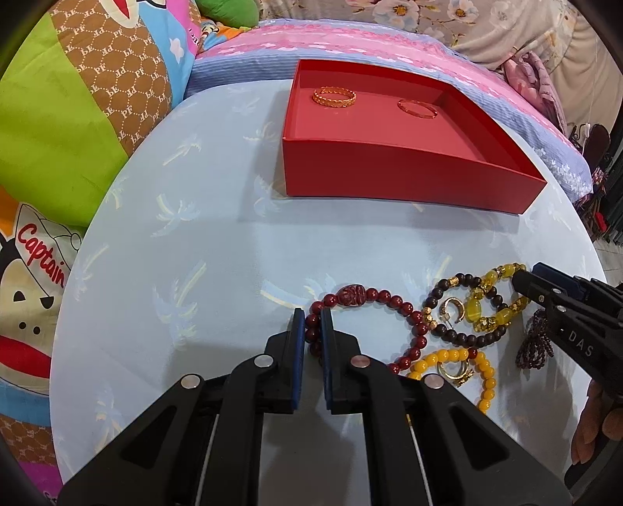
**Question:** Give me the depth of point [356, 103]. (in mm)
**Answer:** approx. 269 millimeters

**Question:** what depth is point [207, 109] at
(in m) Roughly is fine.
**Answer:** approx. 0.26 meters

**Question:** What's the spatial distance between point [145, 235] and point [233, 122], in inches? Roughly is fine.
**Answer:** approx. 7 inches

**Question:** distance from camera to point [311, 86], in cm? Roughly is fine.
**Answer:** approx. 29 centimeters

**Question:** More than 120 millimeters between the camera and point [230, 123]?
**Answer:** yep

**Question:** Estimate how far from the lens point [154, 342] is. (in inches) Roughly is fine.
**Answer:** approx. 4 inches

